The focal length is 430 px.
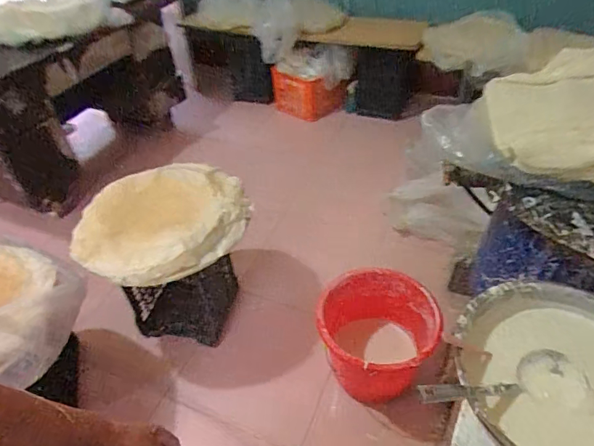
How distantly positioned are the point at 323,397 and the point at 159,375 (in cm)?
59.5

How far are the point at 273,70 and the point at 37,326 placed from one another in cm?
205.1

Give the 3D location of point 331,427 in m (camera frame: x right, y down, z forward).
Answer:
(0.114, 0.671, 1.409)

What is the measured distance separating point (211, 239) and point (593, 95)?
41.51 inches

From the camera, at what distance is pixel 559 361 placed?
809mm

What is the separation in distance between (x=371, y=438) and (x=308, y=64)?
2.147 meters

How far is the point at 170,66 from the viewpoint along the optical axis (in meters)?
2.702

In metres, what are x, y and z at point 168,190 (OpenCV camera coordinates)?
(-0.444, -0.114, 1.488)

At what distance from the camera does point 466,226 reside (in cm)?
178.1

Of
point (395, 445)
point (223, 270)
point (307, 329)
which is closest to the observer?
point (395, 445)

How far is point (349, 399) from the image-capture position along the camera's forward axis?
145.3cm

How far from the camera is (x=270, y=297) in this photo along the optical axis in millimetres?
1995

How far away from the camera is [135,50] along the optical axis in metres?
2.471

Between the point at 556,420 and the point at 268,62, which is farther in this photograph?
the point at 268,62

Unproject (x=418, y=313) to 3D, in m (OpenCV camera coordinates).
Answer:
(0.396, 0.294, 1.399)

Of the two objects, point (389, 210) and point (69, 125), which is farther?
point (69, 125)

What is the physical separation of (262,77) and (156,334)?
6.068ft

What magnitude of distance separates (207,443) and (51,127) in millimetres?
1597

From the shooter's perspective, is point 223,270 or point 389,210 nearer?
point 223,270

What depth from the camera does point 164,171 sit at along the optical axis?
154.7 centimetres

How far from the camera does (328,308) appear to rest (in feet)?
4.991

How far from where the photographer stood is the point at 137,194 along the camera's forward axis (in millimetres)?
1465

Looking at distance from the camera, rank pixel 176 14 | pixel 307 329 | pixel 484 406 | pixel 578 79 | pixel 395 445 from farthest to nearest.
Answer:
pixel 176 14, pixel 307 329, pixel 395 445, pixel 578 79, pixel 484 406
